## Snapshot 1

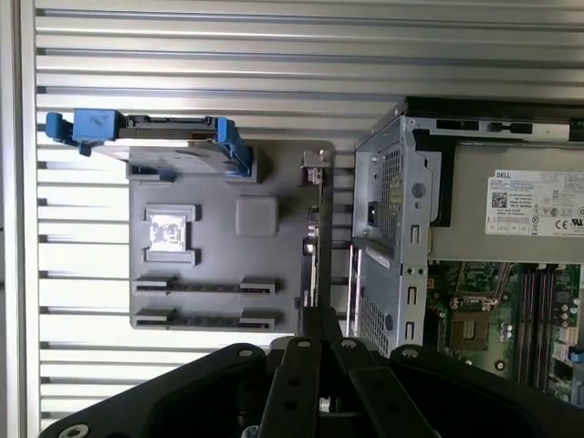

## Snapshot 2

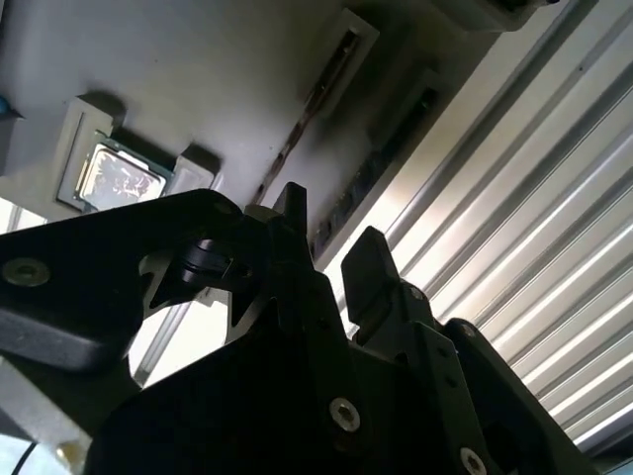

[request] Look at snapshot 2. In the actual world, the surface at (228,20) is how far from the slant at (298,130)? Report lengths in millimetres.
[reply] Roughly 50 millimeters
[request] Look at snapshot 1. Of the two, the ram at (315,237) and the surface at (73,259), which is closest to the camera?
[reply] The ram at (315,237)
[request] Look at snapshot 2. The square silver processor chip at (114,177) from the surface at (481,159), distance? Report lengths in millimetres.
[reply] Roughly 170 millimeters
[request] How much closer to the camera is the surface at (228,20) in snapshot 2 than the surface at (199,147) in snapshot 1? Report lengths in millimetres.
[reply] 85 millimeters
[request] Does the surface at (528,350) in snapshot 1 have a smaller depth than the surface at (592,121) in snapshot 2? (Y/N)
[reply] N
